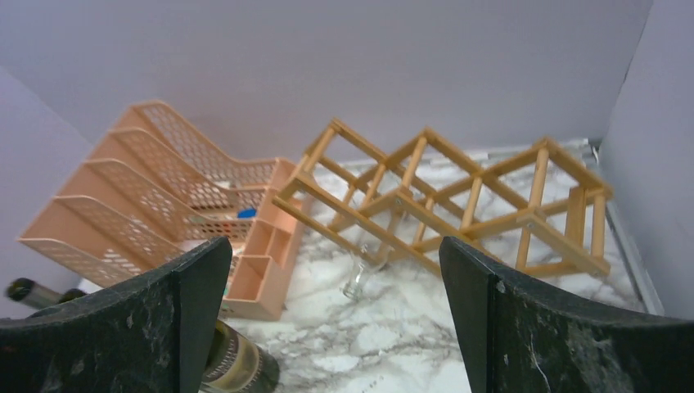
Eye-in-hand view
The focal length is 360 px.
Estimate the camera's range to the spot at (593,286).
Approximately 0.537 metres.
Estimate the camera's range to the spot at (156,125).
Approximately 0.740 metres.
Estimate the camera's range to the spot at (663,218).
Approximately 0.520 metres.
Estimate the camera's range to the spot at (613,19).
Approximately 0.528 metres.
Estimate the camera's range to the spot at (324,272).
Approximately 0.675 metres.
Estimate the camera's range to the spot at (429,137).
Approximately 0.499 metres.
